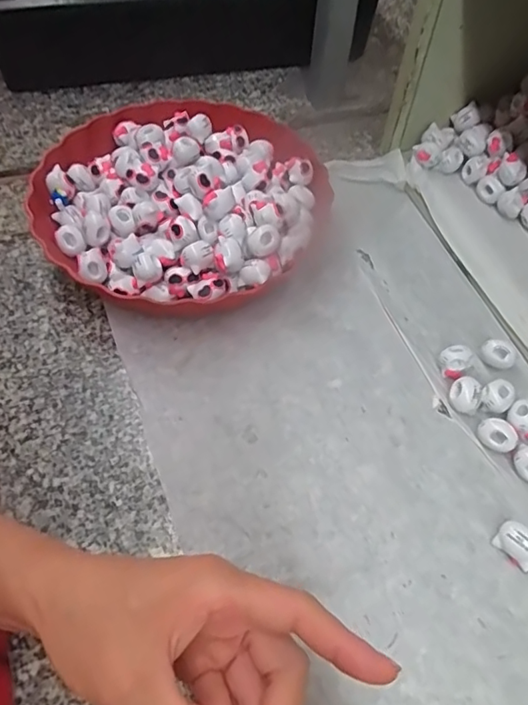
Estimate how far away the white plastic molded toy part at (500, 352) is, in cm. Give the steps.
Opposite edges: (480, 354), (516, 354)
True size ≈ 2.8 cm
Size in the image = 516 - 480 = 36 px
Focal length ≈ 520 px
Distance = focal length * true size / size in the image = 520 * 2.8 / 36 = 40.4 cm
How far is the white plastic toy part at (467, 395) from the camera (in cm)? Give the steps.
Opposite edges: (466, 375), (466, 415)
True size ≈ 2.8 cm
Size in the image = 415 - 375 = 40 px
Distance = focal length * true size / size in the image = 520 * 2.8 / 40 = 36.4 cm
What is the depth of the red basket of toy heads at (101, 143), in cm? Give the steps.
Opposite edges: (26, 202), (332, 202)
True size ≈ 26.5 cm
Size in the image = 332 - 26 = 306 px
Distance = focal length * true size / size in the image = 520 * 26.5 / 306 = 45.0 cm
